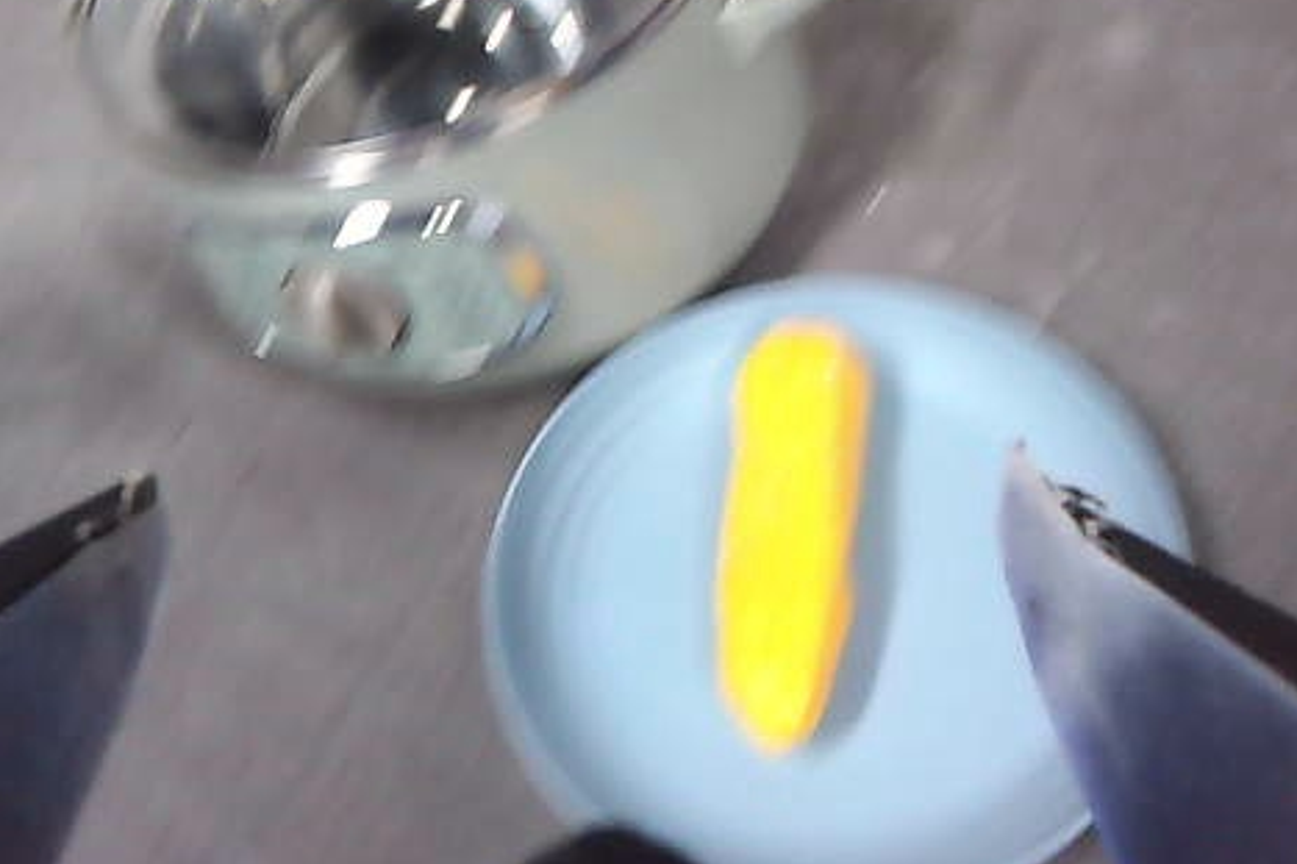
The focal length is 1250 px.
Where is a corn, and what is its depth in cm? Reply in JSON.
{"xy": [790, 529], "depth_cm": 35.7}
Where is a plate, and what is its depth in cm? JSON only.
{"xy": [612, 670], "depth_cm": 37.8}
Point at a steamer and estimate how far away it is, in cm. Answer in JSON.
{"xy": [517, 134], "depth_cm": 36.1}
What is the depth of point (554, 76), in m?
0.364
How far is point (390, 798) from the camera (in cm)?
37.8
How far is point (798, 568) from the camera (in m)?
0.349
